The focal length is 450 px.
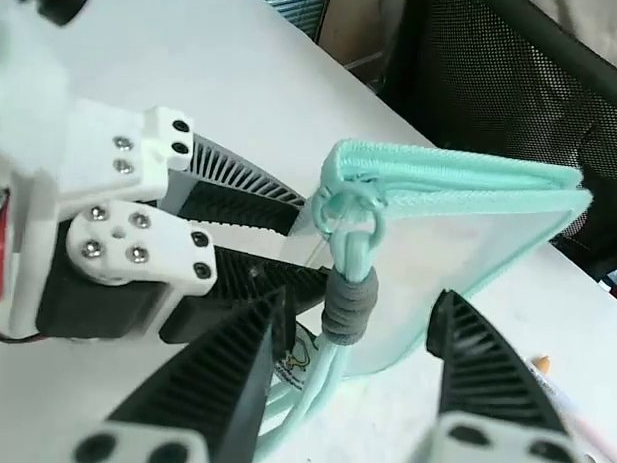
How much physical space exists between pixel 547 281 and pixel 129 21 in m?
0.480

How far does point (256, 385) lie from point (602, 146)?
1.688 ft

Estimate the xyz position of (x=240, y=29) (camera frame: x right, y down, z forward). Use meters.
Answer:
(-0.073, -0.216, 0.486)

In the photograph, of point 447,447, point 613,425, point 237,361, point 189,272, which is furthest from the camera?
point 613,425

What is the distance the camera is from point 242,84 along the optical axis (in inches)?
17.37

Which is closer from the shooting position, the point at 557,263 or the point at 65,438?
the point at 65,438

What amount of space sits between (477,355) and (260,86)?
399 mm

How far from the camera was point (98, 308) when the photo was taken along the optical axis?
0.468ft

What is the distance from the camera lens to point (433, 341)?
0.122 meters

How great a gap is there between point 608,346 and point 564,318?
5.6cm

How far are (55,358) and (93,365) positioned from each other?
0.069ft

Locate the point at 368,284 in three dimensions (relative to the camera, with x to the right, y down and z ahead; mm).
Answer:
(21, 19, 159)

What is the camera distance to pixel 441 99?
573 mm

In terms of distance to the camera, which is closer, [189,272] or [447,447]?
[447,447]

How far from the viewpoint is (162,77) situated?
0.412 metres

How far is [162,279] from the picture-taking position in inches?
5.62

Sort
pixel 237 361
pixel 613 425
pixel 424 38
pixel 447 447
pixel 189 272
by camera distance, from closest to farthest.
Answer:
pixel 447 447, pixel 237 361, pixel 189 272, pixel 613 425, pixel 424 38

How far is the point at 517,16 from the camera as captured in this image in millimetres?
441

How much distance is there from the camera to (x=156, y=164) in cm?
16.2

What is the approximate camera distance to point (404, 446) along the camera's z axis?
0.316 m

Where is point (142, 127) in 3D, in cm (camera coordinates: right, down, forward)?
(-6.0, -3.8, 16.7)

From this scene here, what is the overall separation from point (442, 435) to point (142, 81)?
40.4 cm

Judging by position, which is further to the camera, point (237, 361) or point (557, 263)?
point (557, 263)
